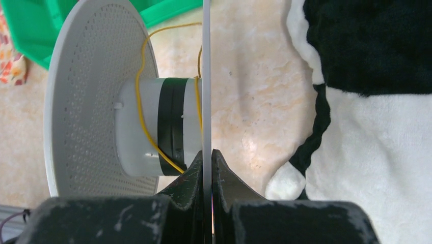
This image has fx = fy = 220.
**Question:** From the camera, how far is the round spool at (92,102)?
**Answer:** 13 cm.

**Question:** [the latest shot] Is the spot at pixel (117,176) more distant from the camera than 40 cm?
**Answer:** No.

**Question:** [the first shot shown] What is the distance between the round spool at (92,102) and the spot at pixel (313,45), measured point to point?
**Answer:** 24 cm.

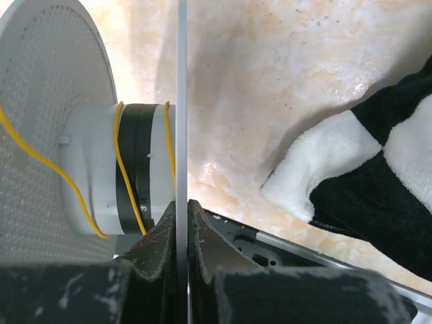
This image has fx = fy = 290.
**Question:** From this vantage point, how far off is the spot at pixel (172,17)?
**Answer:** 29 cm.

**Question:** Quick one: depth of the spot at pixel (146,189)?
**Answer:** 16 cm.

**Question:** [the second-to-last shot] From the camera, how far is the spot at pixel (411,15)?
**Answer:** 15 cm.

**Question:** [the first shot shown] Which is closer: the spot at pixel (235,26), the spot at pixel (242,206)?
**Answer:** The spot at pixel (242,206).

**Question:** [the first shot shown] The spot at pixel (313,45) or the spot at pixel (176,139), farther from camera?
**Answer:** The spot at pixel (313,45).

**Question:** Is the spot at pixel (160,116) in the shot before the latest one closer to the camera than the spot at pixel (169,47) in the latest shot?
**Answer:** Yes.

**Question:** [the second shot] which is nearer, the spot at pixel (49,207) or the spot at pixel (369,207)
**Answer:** The spot at pixel (49,207).

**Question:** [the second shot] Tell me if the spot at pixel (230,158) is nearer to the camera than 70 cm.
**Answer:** Yes.

